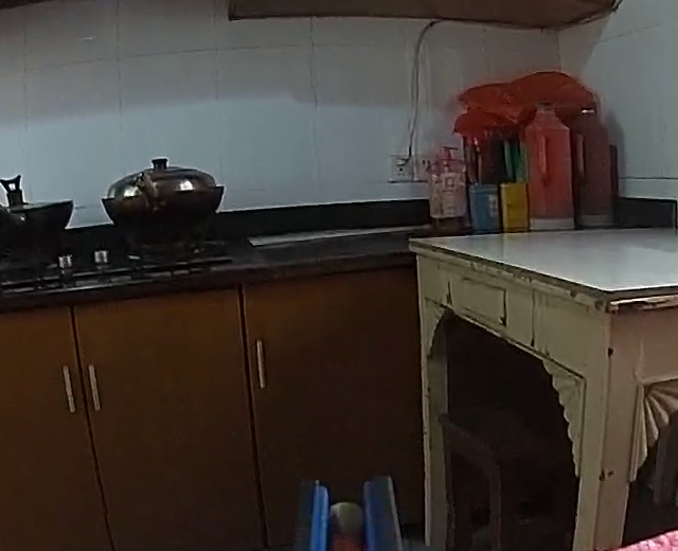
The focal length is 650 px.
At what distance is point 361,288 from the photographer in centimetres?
143.3

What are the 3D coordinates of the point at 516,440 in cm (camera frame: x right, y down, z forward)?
(32.4, 29.6, 112.9)

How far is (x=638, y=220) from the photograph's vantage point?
1.722 meters

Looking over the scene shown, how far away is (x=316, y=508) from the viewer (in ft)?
0.344

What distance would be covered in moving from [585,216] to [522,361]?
523 millimetres

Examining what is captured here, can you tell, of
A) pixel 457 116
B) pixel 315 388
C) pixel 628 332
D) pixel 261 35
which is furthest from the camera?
pixel 457 116

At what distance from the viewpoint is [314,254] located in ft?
5.006

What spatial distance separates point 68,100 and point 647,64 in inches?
65.24

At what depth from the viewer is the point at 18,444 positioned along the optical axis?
1299mm

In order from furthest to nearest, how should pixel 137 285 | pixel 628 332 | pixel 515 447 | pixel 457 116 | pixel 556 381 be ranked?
pixel 457 116 → pixel 137 285 → pixel 515 447 → pixel 556 381 → pixel 628 332

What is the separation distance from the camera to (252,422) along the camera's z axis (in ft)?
4.651

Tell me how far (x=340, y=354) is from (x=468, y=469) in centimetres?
38.3

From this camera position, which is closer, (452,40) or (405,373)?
(405,373)

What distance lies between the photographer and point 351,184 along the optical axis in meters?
1.966

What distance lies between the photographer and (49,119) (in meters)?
1.740

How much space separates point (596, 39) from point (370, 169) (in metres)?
0.836

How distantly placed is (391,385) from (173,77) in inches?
42.63

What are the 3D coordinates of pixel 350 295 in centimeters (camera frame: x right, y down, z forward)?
(2.4, 4.3, 142.9)

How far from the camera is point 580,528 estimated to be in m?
0.758

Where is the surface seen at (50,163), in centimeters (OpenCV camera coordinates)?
(-83.8, -34.0, 175.6)

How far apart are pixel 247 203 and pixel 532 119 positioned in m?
0.851

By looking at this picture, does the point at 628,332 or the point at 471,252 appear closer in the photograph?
the point at 628,332

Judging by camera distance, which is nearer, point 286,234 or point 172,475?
point 172,475
